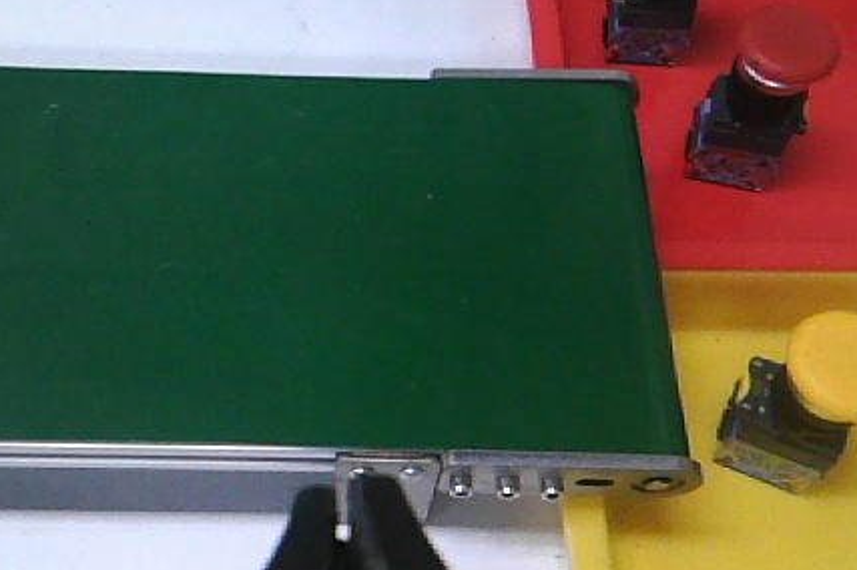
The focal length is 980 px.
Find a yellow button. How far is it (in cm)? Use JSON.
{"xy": [849, 368], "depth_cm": 30.8}
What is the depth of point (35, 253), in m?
0.33
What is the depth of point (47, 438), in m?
0.30
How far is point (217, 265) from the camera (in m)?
0.33
